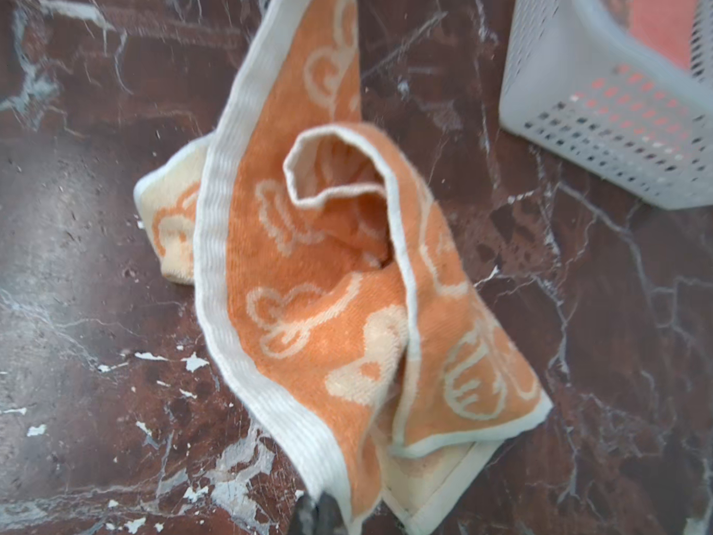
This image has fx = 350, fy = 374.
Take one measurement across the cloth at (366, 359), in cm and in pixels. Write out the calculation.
True size ~ 24.5 cm
Edge pixels: (233, 83), (443, 517)
Apparent size = sqrt((443 - 233)**2 + (517 - 83)**2) = 482 px
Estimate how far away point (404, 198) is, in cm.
14.2
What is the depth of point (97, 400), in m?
0.190
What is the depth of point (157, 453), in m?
0.192
